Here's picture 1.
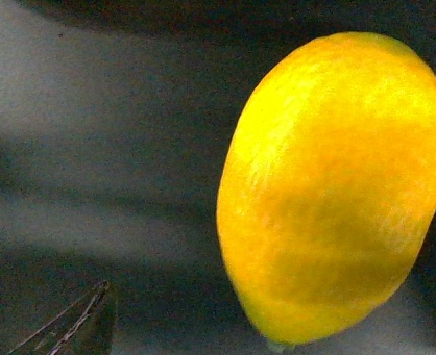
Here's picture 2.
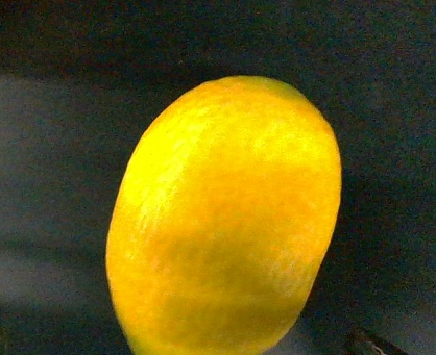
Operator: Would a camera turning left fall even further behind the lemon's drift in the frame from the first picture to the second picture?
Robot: no
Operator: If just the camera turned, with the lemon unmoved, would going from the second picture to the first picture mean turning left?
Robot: yes
